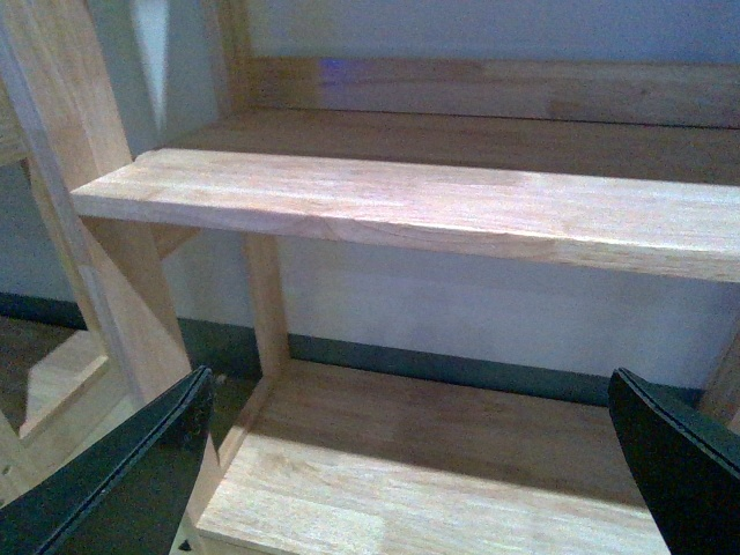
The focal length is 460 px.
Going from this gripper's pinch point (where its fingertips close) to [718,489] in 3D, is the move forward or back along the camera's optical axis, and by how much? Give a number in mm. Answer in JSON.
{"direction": "back", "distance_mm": 29}

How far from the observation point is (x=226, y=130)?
45.8 centimetres

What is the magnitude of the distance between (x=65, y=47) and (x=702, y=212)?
16.34 inches

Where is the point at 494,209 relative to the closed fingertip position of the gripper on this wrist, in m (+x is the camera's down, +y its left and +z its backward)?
(-0.067, -0.067, -0.180)

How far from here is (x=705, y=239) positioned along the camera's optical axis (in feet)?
0.81

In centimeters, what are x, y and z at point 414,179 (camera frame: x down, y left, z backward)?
(-7.4, -3.1, -32.8)

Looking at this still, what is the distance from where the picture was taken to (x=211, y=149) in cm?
39.6

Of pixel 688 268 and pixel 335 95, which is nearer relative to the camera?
pixel 688 268

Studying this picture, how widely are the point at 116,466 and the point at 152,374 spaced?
38.7 centimetres

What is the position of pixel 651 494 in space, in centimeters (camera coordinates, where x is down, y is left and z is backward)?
(4.0, -5.3, -8.7)

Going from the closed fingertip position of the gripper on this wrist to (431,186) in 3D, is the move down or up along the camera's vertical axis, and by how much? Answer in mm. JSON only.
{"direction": "up", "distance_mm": 89}

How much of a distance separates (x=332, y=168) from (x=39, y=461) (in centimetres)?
66.6

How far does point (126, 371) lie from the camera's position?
0.40 metres

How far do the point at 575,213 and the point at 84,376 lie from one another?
777 millimetres

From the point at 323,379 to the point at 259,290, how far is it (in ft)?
0.59

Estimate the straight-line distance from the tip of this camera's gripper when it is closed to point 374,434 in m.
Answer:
0.57

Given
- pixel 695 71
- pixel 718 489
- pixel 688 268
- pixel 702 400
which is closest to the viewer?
pixel 718 489

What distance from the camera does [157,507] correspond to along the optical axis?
79 millimetres

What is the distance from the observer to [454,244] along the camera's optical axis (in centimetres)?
26.3

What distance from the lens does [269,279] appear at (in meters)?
0.68

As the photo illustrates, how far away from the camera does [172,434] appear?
8.1cm

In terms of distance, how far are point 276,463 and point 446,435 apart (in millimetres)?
232

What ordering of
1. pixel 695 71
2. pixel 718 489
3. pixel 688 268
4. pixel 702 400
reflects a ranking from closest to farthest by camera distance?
pixel 718 489
pixel 688 268
pixel 695 71
pixel 702 400

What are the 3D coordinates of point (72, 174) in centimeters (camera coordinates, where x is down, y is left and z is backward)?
(-7.5, 20.5, -31.4)

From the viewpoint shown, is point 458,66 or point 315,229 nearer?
point 315,229

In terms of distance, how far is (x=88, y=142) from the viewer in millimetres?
322
